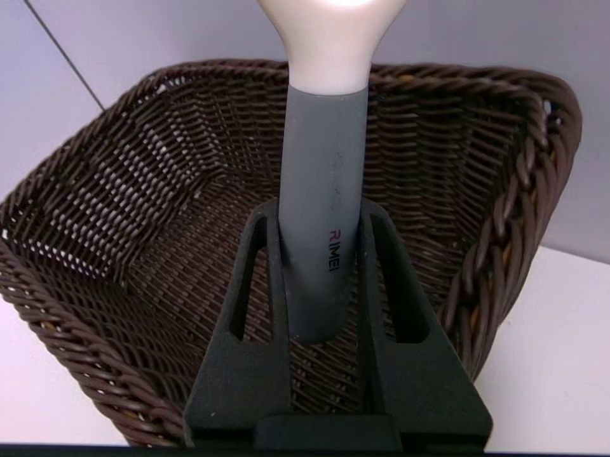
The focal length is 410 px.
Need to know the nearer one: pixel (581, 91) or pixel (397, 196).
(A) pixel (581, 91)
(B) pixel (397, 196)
(A)
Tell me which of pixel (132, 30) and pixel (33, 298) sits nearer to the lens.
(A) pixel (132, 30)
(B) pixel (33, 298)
(B)
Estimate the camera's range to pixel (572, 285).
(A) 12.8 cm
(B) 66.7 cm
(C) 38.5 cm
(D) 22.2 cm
(D)
